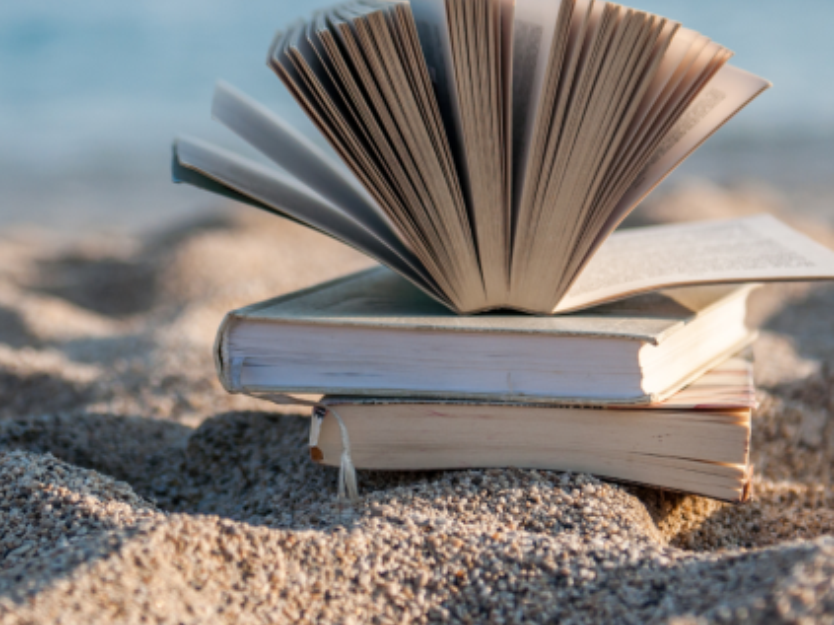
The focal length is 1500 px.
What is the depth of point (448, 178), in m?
0.46
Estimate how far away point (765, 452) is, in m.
0.56
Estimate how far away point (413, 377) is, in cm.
47.1
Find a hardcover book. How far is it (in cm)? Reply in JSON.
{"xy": [478, 347], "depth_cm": 46.4}
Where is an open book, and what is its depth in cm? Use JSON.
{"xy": [482, 135], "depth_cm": 45.3}
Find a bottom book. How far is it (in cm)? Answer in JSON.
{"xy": [560, 434], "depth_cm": 47.0}
